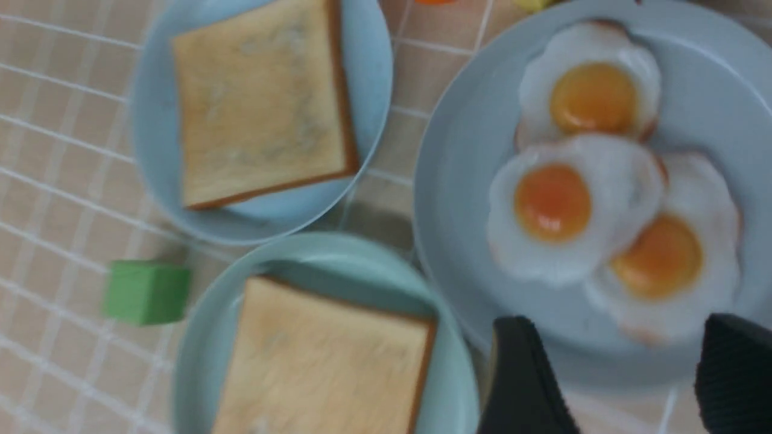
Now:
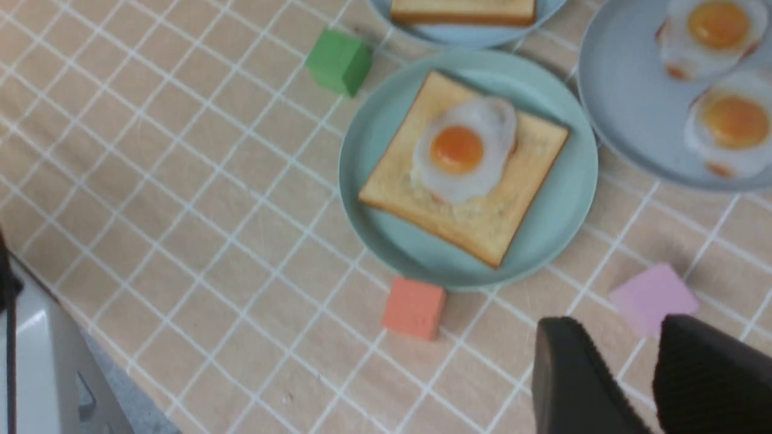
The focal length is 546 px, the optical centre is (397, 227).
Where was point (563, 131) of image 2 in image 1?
[422, 329]
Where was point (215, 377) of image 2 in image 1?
out of view
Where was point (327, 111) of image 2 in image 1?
[158, 343]
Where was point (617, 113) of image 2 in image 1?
[490, 272]
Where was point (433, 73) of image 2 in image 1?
[252, 281]
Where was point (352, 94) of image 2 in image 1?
[176, 317]
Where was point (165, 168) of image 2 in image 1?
out of view
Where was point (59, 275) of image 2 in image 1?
out of view
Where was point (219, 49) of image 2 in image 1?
[37, 285]
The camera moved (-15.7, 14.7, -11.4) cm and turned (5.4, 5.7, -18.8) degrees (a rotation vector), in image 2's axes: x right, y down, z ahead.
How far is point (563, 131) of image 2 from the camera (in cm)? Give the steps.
In image 1: (422, 329)
Lens distortion: small
Corrected for the turn = (422, 329) rotated by (-5.4, -5.7, 18.8) degrees = (325, 377)
Parallax in y = 377 - 131 = 246 px
Pixels from centre = 377 - 227 = 150 px
Depth = (focal length · move down - pixels from centre · move ahead) / parallax = (546 · 14.7 - 150 · (-11.4)) / 246 = (8026.2 - (-1710)) / 246 = 9736.2 / 246 = 39.6 cm
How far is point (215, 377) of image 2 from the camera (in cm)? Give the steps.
In image 1: out of view, so can't triangulate
Estimated depth ≈ 41.8 cm
